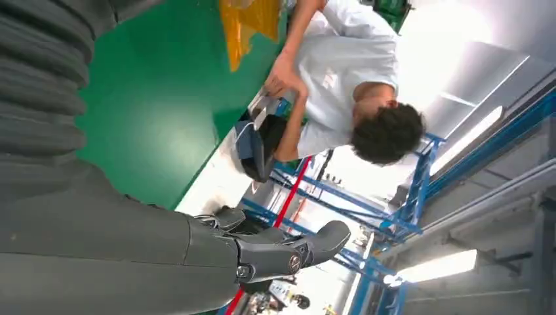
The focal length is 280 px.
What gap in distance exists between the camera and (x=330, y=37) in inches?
43.08

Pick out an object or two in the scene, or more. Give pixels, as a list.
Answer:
- person (335, 98)

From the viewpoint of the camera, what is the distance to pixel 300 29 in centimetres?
96.7

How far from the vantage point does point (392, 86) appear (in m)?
1.035

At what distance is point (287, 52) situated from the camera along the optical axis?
992 mm

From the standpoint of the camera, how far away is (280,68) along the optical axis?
3.246ft

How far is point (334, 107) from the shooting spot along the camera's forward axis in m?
1.155
